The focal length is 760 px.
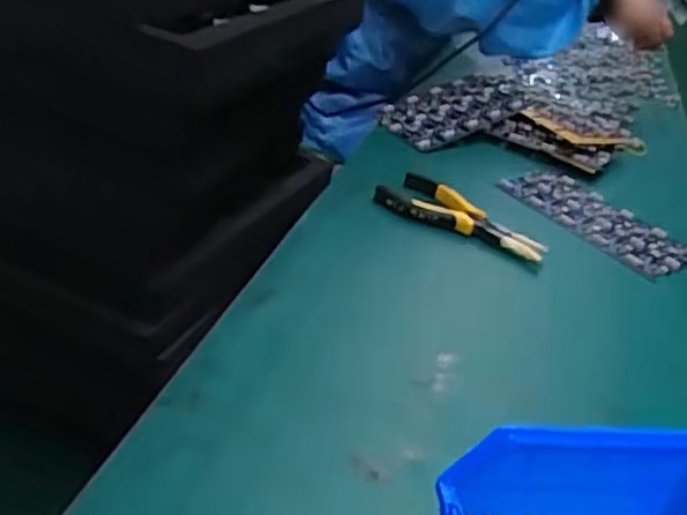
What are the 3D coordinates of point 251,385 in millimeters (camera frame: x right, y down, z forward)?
(-56, 77, 467)

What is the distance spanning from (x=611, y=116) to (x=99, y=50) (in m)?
0.767

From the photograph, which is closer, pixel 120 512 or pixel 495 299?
pixel 120 512

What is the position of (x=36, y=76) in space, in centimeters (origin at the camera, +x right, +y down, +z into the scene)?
(-20.3, -12.0, 51.9)

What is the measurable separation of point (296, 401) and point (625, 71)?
1021 mm

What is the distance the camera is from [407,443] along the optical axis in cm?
44.7

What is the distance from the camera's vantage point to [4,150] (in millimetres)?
554

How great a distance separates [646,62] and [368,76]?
0.548 meters

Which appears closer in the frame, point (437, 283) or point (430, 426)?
point (430, 426)

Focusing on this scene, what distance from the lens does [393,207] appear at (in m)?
0.675

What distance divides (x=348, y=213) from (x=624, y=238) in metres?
0.267

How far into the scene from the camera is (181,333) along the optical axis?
577mm

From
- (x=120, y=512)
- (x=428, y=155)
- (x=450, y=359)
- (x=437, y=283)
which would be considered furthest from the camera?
(x=428, y=155)

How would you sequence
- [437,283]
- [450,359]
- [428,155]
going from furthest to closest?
[428,155] → [437,283] → [450,359]

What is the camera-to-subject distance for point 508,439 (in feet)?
1.218

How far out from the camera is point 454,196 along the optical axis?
690mm

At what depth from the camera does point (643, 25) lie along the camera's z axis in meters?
0.991

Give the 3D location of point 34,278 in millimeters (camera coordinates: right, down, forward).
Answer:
(-230, 16, 585)

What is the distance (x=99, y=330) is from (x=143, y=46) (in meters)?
0.225

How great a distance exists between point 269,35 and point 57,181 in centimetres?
18.5

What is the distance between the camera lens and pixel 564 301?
0.627 metres

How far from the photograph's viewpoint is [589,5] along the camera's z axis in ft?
3.132

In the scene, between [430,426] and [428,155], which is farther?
[428,155]
